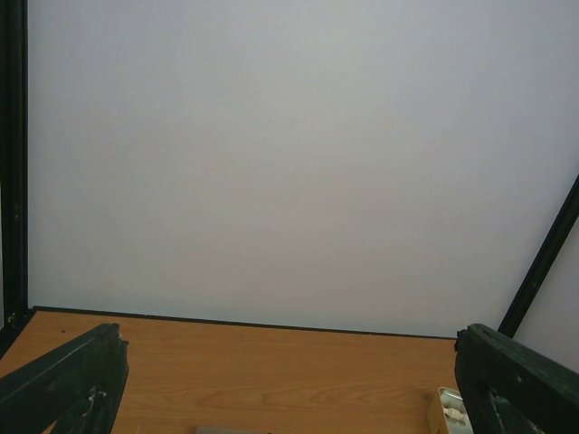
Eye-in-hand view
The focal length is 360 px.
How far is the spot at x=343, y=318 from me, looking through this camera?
886 millimetres from the camera.
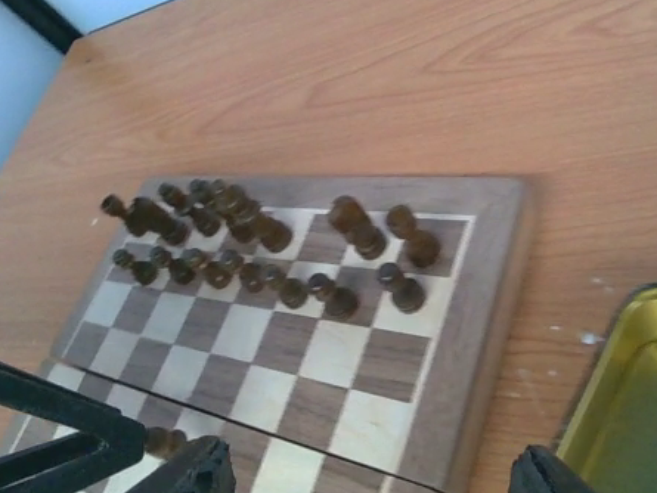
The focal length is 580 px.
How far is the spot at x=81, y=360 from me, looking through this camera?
365 millimetres from the camera.
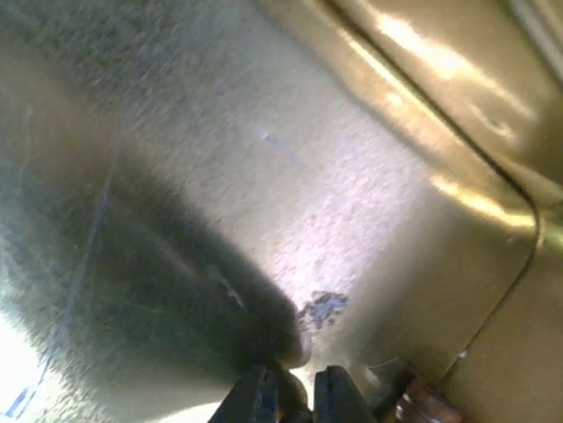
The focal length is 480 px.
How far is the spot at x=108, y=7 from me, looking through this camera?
72 millimetres from the camera.
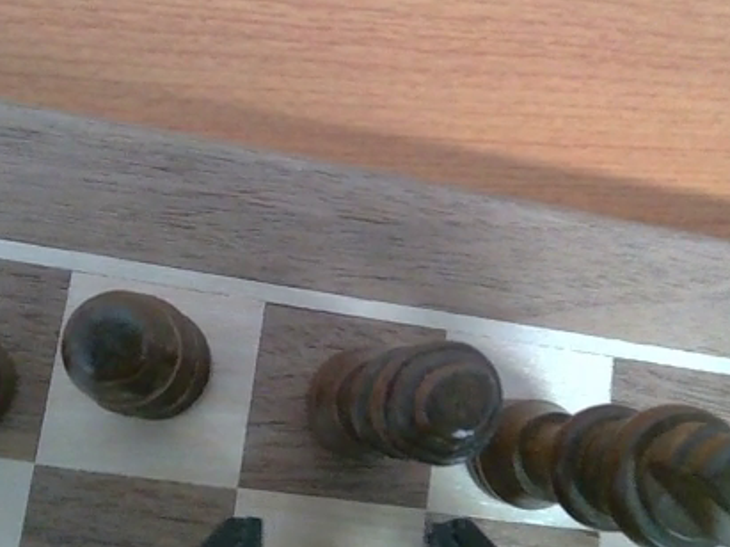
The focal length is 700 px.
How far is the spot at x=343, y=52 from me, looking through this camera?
150 millimetres from the camera.
